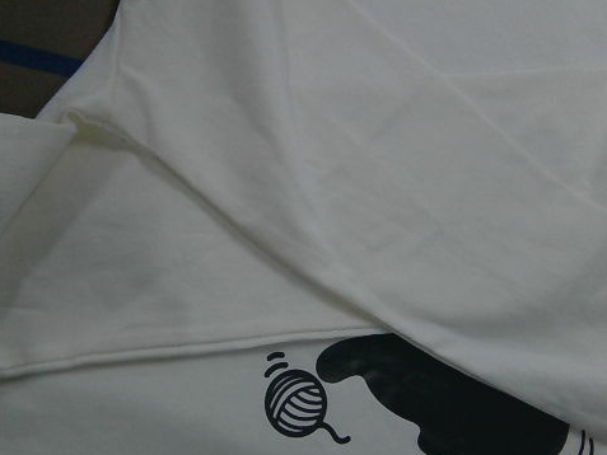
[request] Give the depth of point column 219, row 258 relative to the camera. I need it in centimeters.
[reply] 22.4
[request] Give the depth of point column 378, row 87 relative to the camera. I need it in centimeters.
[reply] 26.7
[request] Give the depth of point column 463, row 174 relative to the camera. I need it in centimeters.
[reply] 27.4
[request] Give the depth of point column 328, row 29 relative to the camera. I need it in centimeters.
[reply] 26.5
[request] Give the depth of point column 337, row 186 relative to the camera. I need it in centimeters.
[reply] 24.7
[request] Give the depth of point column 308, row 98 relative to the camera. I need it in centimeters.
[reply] 25.1
